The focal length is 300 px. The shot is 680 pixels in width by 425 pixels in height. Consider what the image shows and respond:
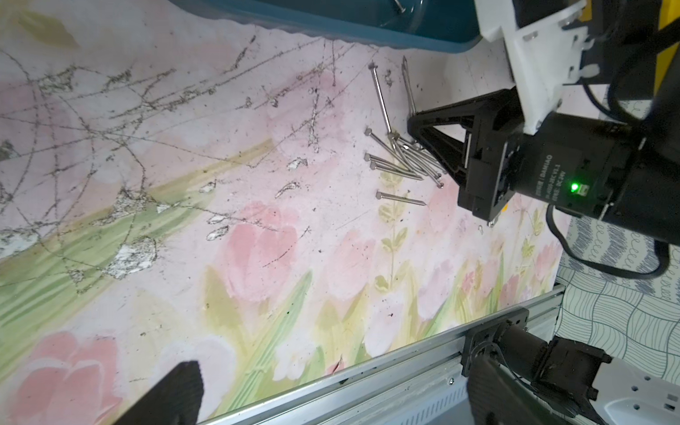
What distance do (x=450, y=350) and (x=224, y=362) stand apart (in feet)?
1.08

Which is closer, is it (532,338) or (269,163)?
(269,163)

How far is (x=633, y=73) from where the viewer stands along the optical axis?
0.28m

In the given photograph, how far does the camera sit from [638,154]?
174 millimetres

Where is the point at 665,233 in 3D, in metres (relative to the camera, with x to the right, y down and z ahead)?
(0.184, 0.011, 0.173)

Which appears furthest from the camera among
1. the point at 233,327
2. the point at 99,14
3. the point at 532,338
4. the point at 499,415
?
the point at 532,338

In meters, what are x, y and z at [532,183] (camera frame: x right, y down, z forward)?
(0.133, -0.019, 0.211)

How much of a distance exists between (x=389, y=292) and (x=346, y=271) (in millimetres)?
70

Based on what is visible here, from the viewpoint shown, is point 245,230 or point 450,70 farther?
point 450,70

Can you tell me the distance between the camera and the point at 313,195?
0.24 m

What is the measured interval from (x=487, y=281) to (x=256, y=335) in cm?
36.3

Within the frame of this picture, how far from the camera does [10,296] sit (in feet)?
0.48

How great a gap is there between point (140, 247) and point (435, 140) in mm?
239

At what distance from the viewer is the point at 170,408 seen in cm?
7.9

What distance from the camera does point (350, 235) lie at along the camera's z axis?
0.900ft

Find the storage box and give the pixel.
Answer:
[306,12]

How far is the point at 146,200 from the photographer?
17.3 centimetres

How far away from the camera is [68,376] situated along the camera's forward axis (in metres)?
0.17
